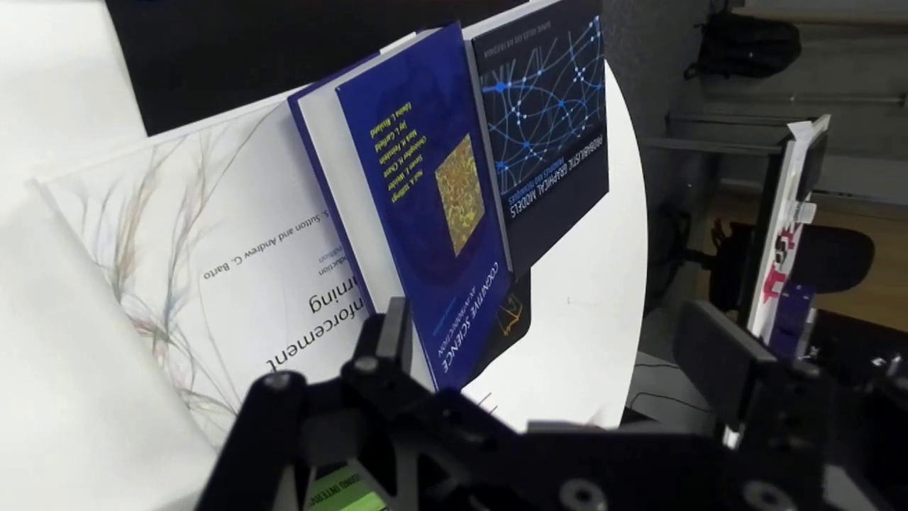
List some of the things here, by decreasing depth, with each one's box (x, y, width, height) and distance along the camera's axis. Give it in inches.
black office chair: [643, 202, 49, 115]; 122.6 in
black backpack: [685, 11, 117, 68]; 108.9 in
black office chair: [684, 220, 191, 92]; 104.5 in
black book: [469, 272, 62, 109]; 23.4 in
black book: [464, 0, 145, 278]; 17.5 in
blue book: [289, 24, 222, 364]; 11.3 in
black book: [106, 0, 419, 135]; 10.8 in
white book: [42, 94, 325, 352]; 10.7 in

